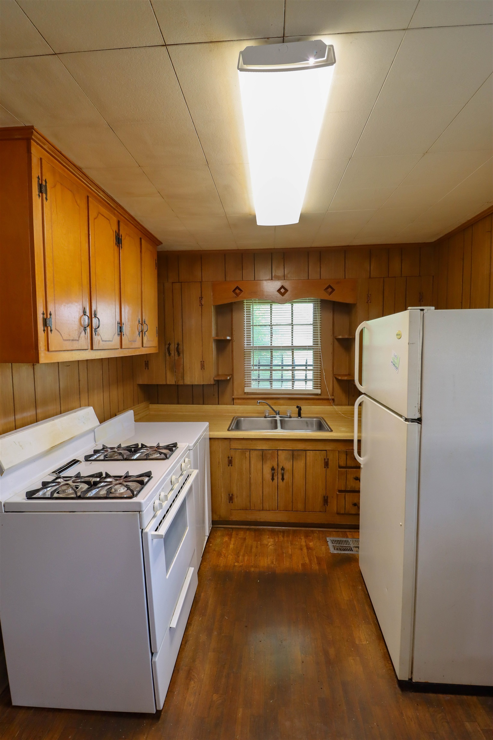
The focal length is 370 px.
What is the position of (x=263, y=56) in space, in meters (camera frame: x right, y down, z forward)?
(0.05, -0.85, 1.00)

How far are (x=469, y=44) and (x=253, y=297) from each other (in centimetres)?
253

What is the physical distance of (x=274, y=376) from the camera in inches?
146

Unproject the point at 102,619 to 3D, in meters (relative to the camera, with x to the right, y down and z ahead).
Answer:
(-0.60, 1.03, 1.52)

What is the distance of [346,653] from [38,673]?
57.1 inches

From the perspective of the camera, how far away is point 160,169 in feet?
5.94

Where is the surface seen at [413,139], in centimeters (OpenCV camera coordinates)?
(70, -96, 153)

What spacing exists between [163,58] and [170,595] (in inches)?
82.5

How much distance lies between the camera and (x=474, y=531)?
1593 mm

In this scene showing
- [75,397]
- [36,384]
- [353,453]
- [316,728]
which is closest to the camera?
[316,728]

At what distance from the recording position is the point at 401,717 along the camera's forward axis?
1562 millimetres

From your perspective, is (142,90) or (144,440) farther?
(144,440)

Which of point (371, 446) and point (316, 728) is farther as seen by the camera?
point (371, 446)

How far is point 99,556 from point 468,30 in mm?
2131

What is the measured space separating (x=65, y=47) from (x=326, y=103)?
835mm

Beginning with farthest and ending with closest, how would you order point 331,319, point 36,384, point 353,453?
point 331,319 > point 353,453 > point 36,384

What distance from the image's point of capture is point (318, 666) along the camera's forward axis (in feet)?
5.96

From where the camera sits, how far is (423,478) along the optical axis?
1.59m

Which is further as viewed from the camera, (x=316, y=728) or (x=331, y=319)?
(x=331, y=319)

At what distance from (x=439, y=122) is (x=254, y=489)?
270 centimetres

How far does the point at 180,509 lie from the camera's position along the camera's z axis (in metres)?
1.98

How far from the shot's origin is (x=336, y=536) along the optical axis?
301 centimetres

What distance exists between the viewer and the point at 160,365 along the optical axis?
11.7 feet
